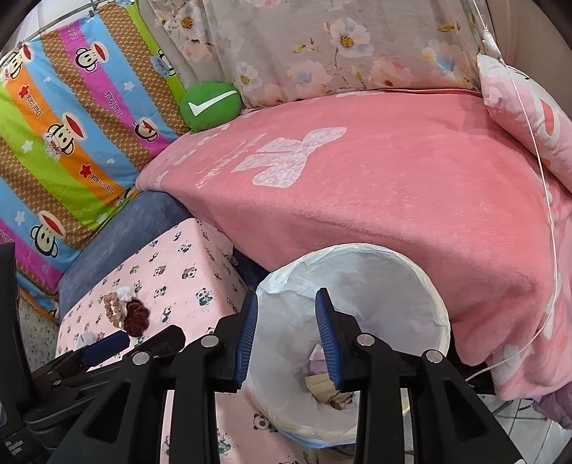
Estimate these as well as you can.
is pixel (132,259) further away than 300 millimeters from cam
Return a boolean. true
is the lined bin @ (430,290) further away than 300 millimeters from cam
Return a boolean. false
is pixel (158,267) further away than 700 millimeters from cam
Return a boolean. false
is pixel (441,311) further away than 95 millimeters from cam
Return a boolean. true
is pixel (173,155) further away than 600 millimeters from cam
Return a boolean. true
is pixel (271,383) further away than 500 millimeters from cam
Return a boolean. false
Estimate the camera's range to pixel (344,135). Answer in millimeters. about 500 millimeters
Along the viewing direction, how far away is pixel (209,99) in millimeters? about 1060 millimeters
